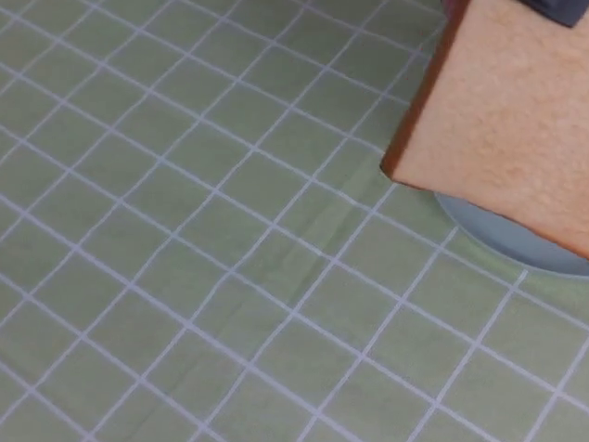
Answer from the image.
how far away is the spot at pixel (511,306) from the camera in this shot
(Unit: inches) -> 18.0 in
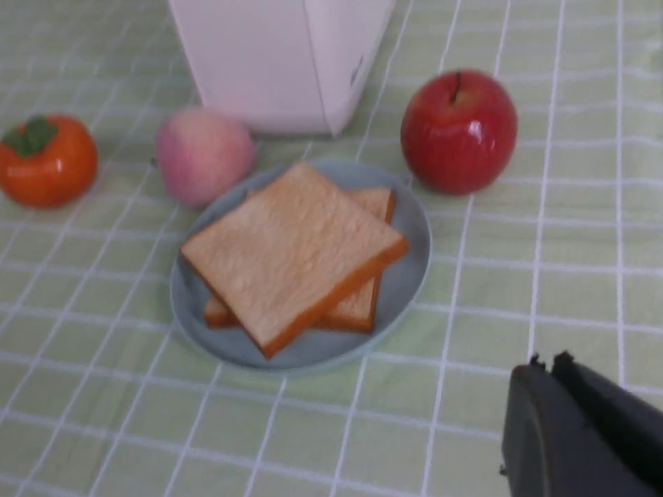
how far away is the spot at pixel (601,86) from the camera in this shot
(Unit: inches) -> 20.1 in
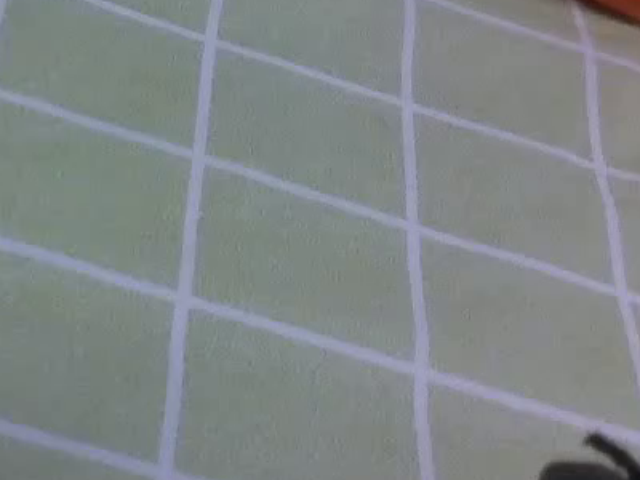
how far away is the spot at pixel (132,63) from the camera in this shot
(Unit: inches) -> 11.4 in
